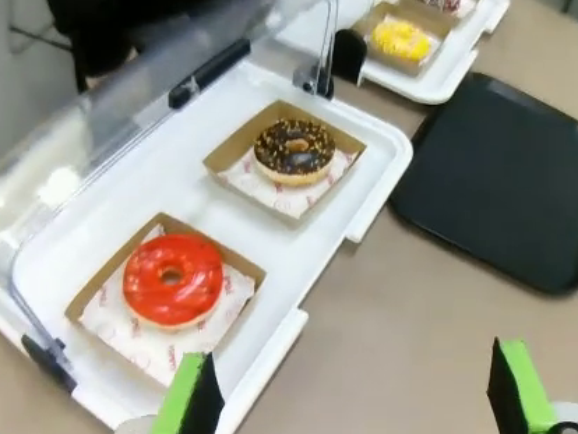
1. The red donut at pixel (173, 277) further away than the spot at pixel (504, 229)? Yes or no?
No.
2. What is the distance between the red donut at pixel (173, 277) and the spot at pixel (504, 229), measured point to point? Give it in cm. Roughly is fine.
Roughly 38 centimeters.
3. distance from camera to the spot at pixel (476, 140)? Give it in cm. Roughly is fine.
65 centimeters or so.
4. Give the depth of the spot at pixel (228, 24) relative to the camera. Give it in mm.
453 millimeters or so.
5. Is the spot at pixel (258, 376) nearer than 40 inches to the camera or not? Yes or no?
Yes.
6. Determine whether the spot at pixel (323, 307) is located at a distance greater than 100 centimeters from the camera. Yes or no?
No.
